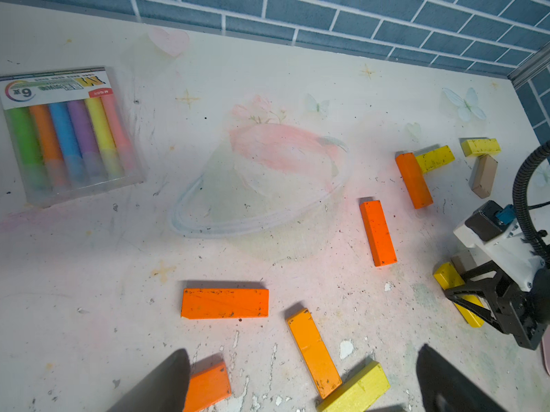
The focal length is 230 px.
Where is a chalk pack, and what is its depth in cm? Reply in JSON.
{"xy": [65, 132], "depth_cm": 24.8}
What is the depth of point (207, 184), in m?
0.289
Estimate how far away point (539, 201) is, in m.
0.501
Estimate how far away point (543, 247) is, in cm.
23.3
